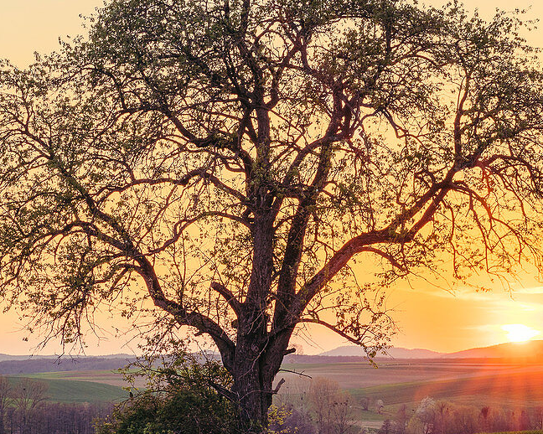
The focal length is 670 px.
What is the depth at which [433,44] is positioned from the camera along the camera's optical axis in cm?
1974

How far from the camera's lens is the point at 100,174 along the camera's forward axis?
18874 mm

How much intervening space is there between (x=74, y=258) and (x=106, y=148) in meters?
3.13

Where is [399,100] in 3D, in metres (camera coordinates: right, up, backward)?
(3.75, 3.44, -19.25)

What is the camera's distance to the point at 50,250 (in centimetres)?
1975

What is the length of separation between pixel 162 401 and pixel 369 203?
323 inches

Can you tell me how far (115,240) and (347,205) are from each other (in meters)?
6.69

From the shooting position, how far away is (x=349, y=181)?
57.5 feet

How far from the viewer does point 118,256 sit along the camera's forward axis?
1912 centimetres

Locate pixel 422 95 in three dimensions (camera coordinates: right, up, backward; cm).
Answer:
(446, 359, -1930)

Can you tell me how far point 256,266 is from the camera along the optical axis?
727 inches

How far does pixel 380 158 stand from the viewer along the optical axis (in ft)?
61.0

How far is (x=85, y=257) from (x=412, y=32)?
11319mm

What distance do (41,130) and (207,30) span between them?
611 centimetres

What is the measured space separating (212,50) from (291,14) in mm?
2495

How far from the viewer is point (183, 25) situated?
1904 centimetres

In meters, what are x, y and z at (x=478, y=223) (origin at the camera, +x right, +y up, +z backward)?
(6.43, -0.19, -20.22)

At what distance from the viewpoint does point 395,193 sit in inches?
749
